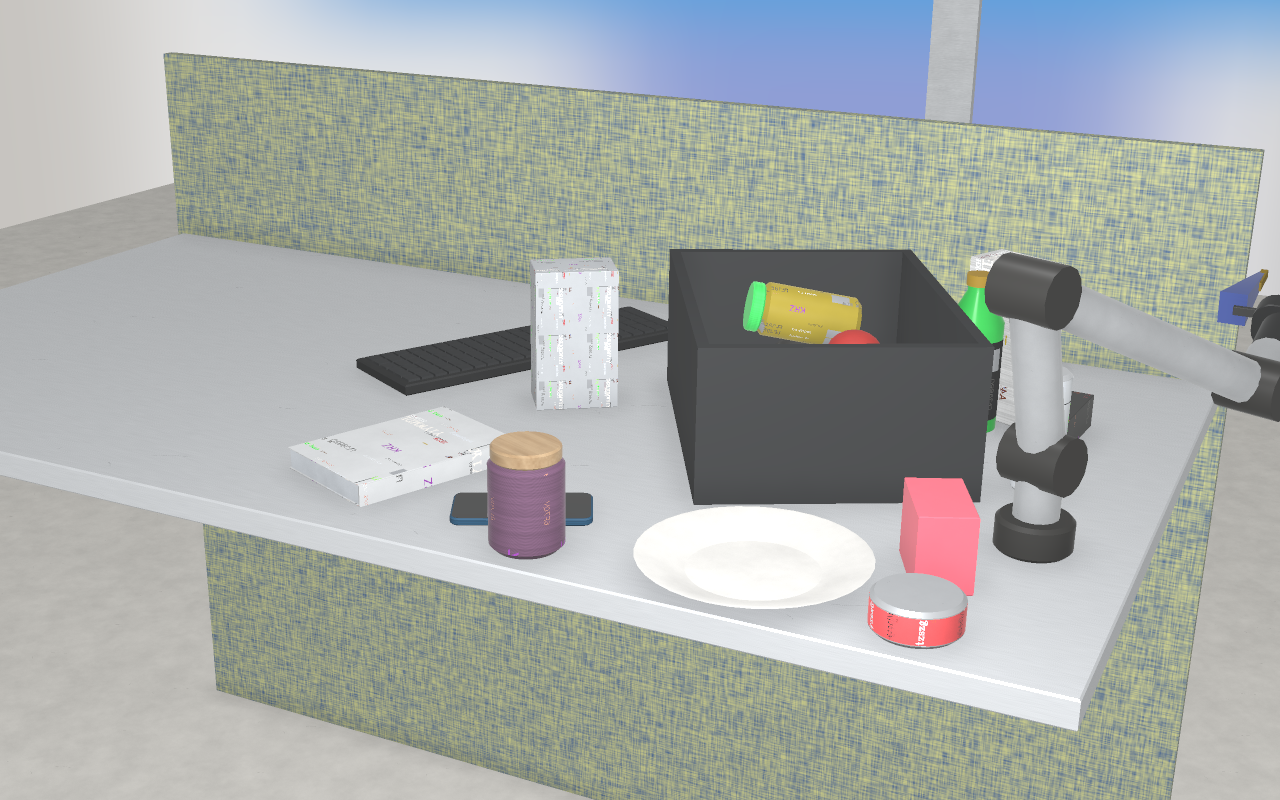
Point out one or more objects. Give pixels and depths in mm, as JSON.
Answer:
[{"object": "jar", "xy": [799, 313], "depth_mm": 1844}, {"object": "keyboard", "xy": [488, 355], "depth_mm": 2071}]

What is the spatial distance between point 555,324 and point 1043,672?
0.771 m

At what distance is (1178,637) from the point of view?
2174 millimetres

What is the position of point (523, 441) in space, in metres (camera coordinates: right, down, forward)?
(-0.111, 0.039, 1.531)

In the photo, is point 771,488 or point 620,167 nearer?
point 771,488

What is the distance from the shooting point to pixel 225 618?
9.723 ft

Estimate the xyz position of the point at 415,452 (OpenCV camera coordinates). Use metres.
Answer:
(-0.241, 0.056, 1.725)

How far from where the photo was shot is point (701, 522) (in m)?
1.584

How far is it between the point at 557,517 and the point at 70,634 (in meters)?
2.038

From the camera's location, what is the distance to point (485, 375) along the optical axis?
2.028 meters

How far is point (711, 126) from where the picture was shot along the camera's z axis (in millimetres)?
2251

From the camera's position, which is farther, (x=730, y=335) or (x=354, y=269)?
(x=354, y=269)

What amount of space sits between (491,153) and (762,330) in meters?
0.730

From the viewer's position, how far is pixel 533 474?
1.501 meters

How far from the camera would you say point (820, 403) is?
1633mm

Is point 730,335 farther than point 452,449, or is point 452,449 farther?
point 730,335

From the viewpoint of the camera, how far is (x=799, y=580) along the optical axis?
149.0 cm

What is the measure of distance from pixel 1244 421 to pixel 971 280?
2985 millimetres
